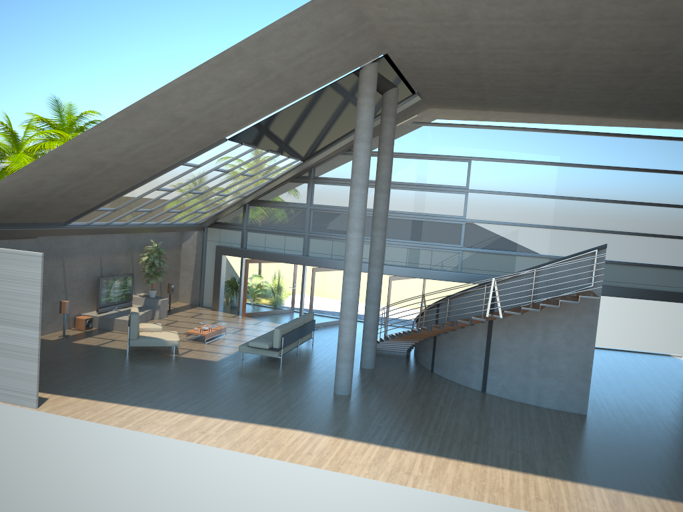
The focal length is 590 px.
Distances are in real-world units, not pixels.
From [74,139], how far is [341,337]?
632cm

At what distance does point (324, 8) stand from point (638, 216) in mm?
12513

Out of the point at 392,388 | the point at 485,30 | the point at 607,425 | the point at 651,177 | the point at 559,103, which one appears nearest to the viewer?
the point at 485,30

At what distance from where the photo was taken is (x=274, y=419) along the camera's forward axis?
1082 centimetres

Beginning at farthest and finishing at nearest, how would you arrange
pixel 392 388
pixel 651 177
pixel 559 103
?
pixel 651 177
pixel 559 103
pixel 392 388

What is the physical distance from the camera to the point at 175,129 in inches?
444

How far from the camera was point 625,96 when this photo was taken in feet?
46.2

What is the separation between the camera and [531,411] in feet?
41.0

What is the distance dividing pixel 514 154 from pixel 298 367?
9.04 m

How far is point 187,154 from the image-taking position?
12.9 m

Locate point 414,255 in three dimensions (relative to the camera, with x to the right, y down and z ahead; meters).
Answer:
(2.26, -0.01, 18.33)

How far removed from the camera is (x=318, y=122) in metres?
14.4

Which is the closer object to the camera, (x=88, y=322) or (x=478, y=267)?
(x=88, y=322)

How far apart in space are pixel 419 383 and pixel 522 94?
7579mm

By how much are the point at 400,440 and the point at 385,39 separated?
7273 millimetres

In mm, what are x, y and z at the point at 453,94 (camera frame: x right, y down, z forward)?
(2935, -4224, 15447)

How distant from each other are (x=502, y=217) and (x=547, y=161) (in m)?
2.08

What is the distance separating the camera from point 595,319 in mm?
12326

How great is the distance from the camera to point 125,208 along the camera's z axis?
48.8 feet

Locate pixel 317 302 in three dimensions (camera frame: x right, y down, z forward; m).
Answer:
(-0.77, 1.50, 19.13)

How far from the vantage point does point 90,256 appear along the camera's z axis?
16929 millimetres

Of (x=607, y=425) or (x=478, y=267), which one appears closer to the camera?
(x=607, y=425)

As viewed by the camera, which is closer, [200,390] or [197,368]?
[200,390]
